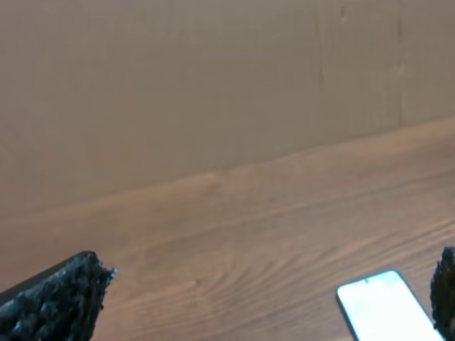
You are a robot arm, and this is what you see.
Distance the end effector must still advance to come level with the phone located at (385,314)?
~0.170 meters.

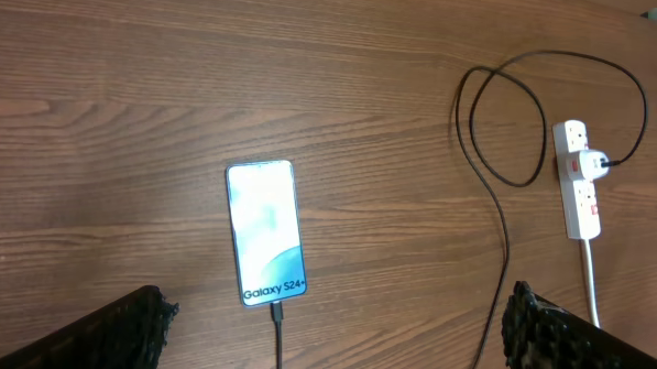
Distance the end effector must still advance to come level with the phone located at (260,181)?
~0.295 meters.

